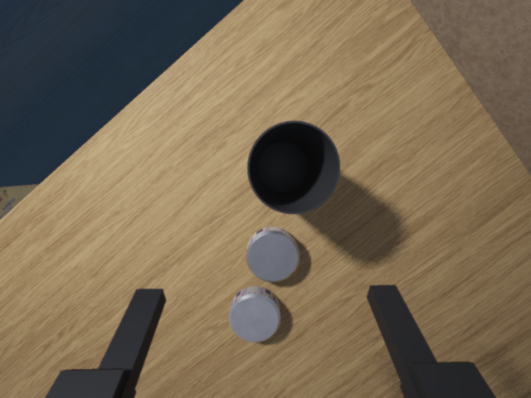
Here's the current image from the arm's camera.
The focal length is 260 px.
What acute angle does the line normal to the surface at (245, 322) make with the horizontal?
90 deg.
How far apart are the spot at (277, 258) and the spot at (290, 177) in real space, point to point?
129 millimeters.
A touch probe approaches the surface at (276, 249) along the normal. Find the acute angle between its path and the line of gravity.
0 deg.
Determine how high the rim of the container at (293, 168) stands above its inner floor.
160 millimeters.
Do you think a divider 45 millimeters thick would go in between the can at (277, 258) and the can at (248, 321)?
No.
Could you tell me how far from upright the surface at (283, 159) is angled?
90 deg.
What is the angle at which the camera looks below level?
83 deg.
